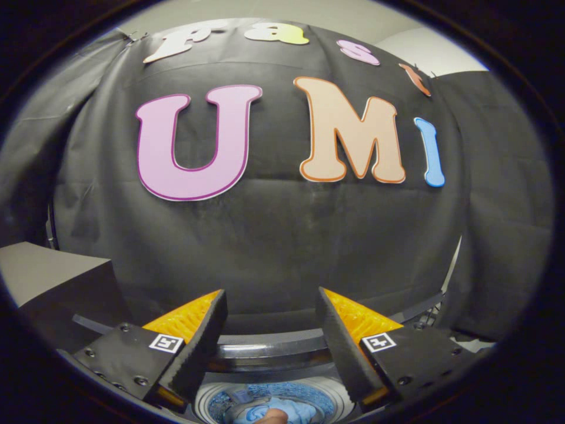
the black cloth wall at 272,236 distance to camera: 30.0 cm.
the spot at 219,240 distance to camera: 28.8 cm.
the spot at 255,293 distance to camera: 31.3 cm.
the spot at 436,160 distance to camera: 36.7 cm.
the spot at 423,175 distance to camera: 36.0 cm.
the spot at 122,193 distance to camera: 25.1 cm.
